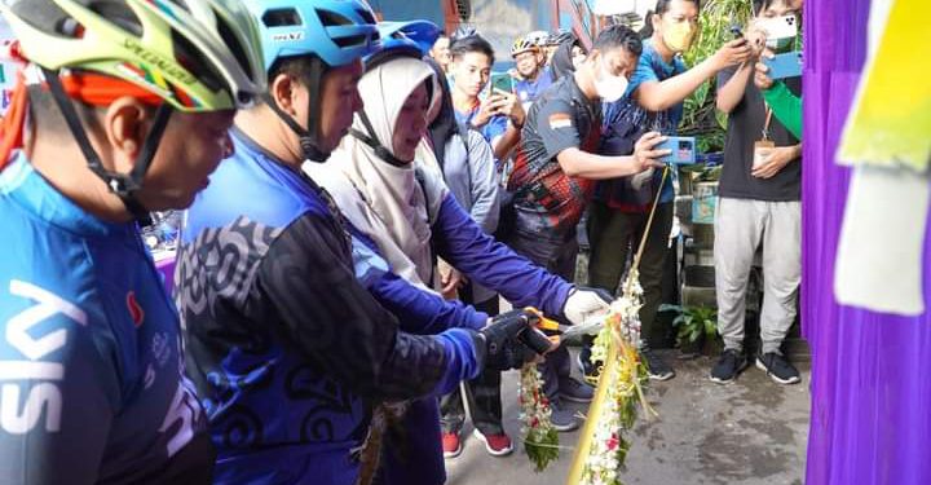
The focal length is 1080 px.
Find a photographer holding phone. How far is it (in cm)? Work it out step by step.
Position in the image: (570, 181)
Opposite edges: (555, 426), (605, 30)
Size in the image = √((605 - 555)² + (426 - 30)²) = 399 px
True size ≈ 142.2 cm
Depth = focal length · true size / size in the image = 1080 · 142.2 / 399 = 384.9 cm
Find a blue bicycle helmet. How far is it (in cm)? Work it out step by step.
Position in the image: (404, 40)
Opposite edges: (365, 57), (438, 27)
Size in the image = √((438 - 365)² + (57 - 27)²) = 79 px
True size ≈ 18.2 cm
Depth = focal length · true size / size in the image = 1080 · 18.2 / 79 = 248.8 cm
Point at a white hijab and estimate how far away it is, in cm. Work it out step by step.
Position in the image: (383, 177)
Opposite edges: (373, 69), (396, 273)
Size in the image = √((396 - 373)² + (273 - 69)²) = 205 px
True size ≈ 46.8 cm
Depth = focal length · true size / size in the image = 1080 · 46.8 / 205 = 246.6 cm
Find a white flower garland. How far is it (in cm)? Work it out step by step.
Position in the image: (537, 419)
Opposite edges: (526, 364), (543, 468)
Size in the image = √((543 - 526)² + (468 - 364)²) = 105 px
True size ≈ 28.4 cm
Depth = focal length · true size / size in the image = 1080 · 28.4 / 105 = 292.1 cm
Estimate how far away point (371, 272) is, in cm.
231.8
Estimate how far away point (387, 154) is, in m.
2.44
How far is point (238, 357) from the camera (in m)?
1.99
